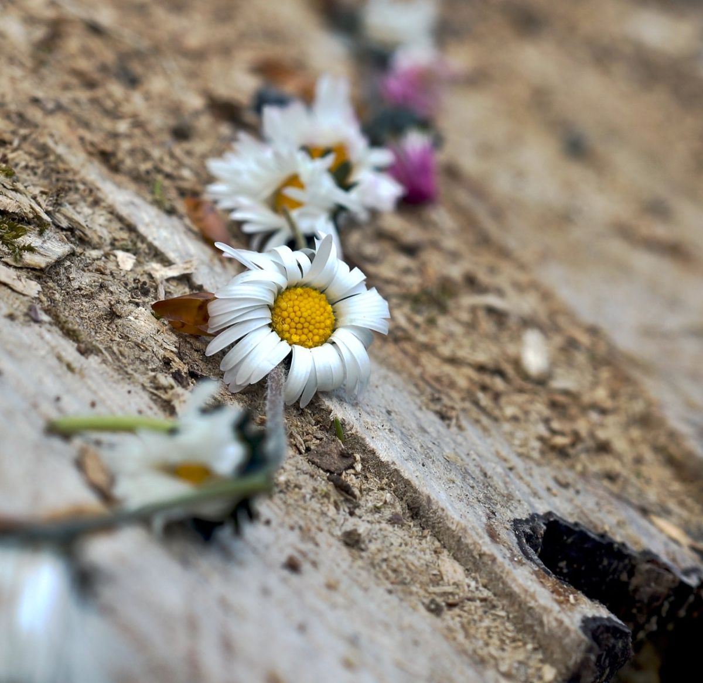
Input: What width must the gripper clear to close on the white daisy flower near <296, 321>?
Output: 2.2 centimeters
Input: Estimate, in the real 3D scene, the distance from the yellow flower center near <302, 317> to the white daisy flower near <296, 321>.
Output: 0.1 centimeters
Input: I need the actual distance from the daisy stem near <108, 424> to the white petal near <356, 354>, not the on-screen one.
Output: 3.3 centimeters
